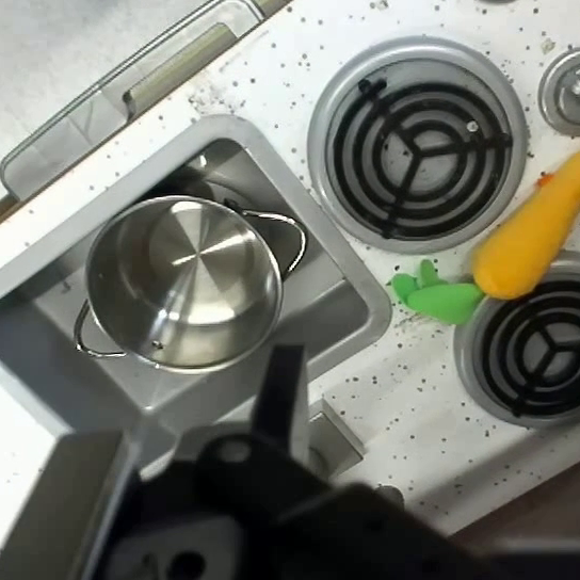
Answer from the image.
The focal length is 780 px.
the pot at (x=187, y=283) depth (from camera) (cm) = 53.3
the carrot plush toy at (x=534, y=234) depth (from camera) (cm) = 47.9
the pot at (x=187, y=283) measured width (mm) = 128
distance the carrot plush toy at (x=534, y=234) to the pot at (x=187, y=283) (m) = 0.235
